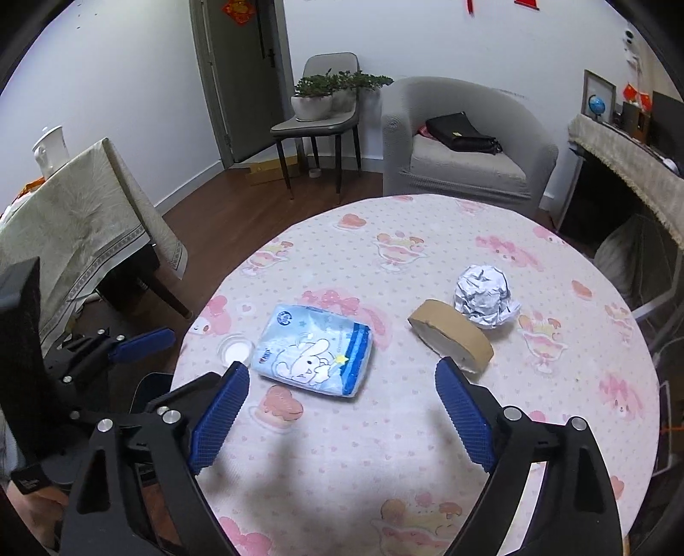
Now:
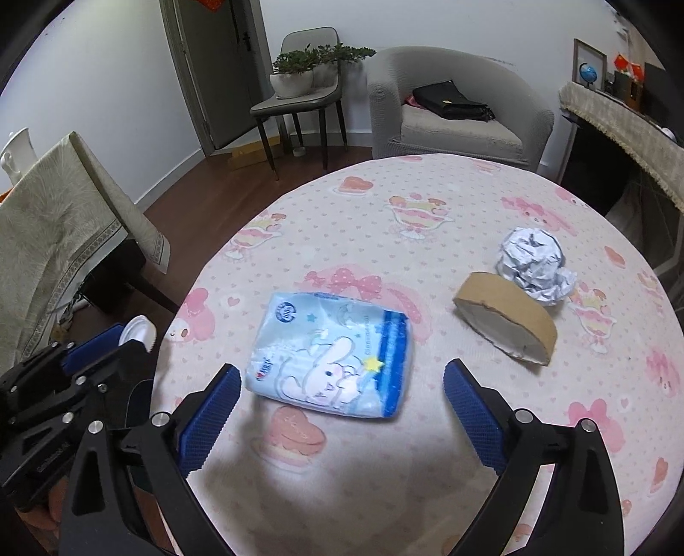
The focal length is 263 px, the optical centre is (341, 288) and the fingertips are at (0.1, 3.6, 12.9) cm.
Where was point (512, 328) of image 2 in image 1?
[451, 344]
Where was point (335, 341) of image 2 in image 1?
[317, 341]
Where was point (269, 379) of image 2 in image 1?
[268, 363]
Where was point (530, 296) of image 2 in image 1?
[472, 320]
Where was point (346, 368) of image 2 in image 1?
[322, 359]
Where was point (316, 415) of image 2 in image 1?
[298, 392]
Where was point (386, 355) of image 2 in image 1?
[351, 354]
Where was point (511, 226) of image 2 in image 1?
[474, 262]
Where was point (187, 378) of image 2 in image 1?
[206, 362]
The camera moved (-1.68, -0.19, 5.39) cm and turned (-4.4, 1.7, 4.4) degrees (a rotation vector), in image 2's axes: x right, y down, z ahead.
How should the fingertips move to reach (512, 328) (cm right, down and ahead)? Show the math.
Match in image 1: (451, 344)
Lens distortion: too large to triangulate
Depth by eye ~ 11.0 cm
Right of the camera ~ 8.5 cm
Down from the camera ~ 2.0 cm
Offset = (right, down, depth) - fingertips = (8.5, 2.0, 11.0) - (0.1, 3.6, 12.9) = (8.4, -1.6, -1.9) cm
Between the fingers? no
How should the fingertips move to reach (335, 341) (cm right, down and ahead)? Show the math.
Match in image 1: (317, 341)
Lens distortion: small
Without the rotation = (317, 341) rotated by (4.4, -1.7, -4.4) degrees = (313, 322)
Disparity in x = 313 - 335 = -22 px
Pixels from centre = 313 - 341 = -28 px
Depth = (focal length * move right - pixels from centre * move ahead) / disparity = (263 * (-1.68) - (-28) * 5.39) / (-22) = (-441.84 - (-150.92)) / (-22) = -290.92 / (-22) = 13.2 cm
Right of the camera = (x - centre x) * depth / focal length = (335 - 341) * 13.2 / 263 = -0.3 cm
Down from the camera = (y - centre y) * depth / focal length = (341 - 288) * 13.2 / 263 = 2.7 cm
Offset = (right, down, depth) - fingertips = (-0.3, 2.7, 13.2) - (0.1, 3.6, 12.9) = (-0.4, -0.9, 0.3) cm
Between the fingers? maybe
